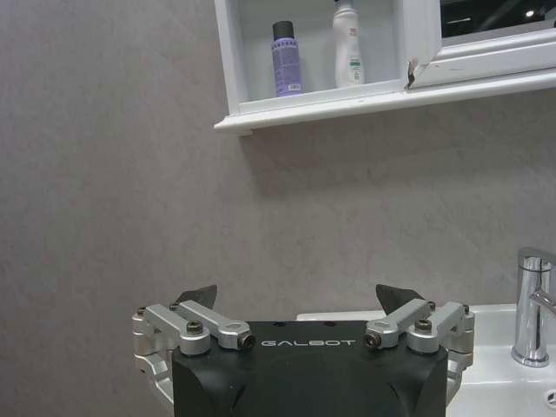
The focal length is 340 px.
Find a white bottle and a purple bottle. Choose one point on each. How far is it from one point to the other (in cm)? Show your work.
White bottle: pixel (348, 44), depth ~ 56.5 cm
Purple bottle: pixel (286, 59), depth ~ 56.1 cm
Offset across the image ~ 10.8 cm
Depth offset = 56.5 - 56.1 = 0.4 cm
Total distance = sqrt(offset across the image**2 + depth offset**2) = sqrt(10.8**2 + 0.4**2) = 10.8 cm
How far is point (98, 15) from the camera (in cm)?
62.5
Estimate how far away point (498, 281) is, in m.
0.616
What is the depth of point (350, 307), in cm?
66.8
